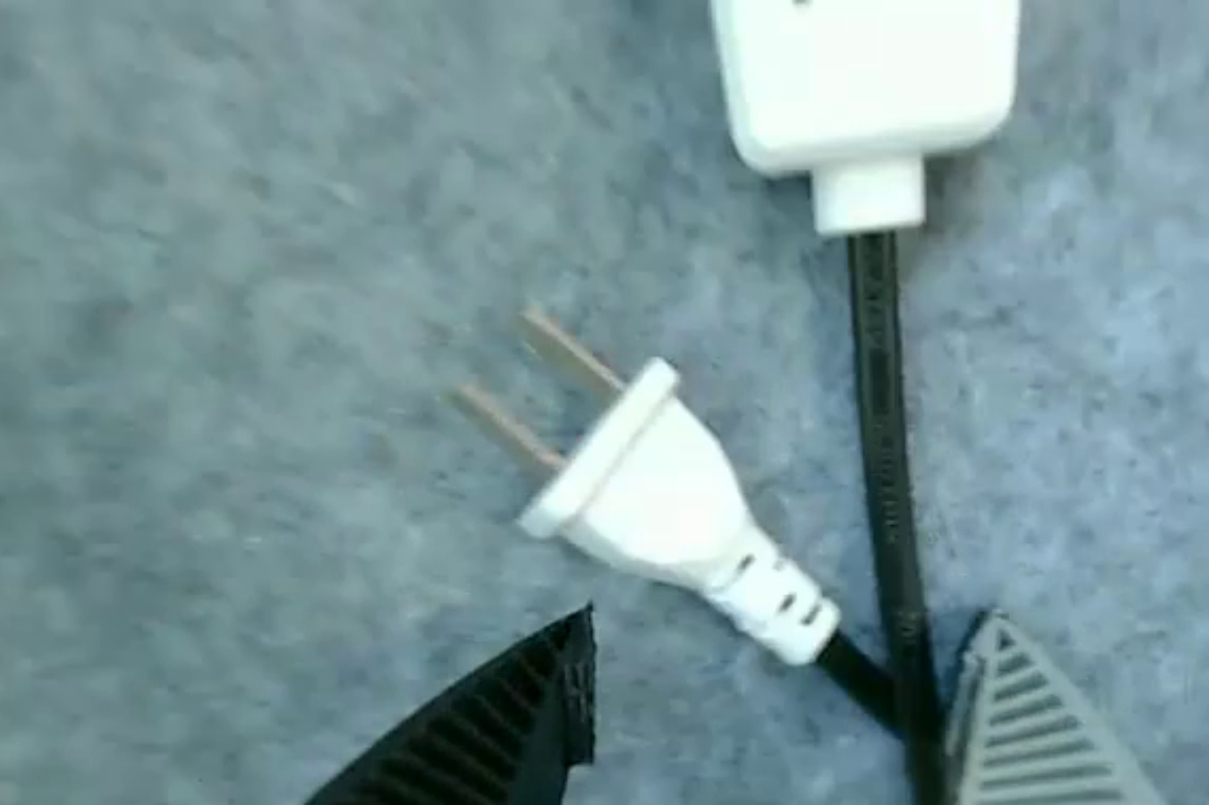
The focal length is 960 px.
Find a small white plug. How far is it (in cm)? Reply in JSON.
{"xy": [844, 90], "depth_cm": 10.6}
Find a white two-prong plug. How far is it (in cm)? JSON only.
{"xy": [646, 498], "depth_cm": 11.4}
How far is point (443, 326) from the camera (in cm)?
13.1
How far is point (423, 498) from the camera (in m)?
0.136
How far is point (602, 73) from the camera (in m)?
0.123
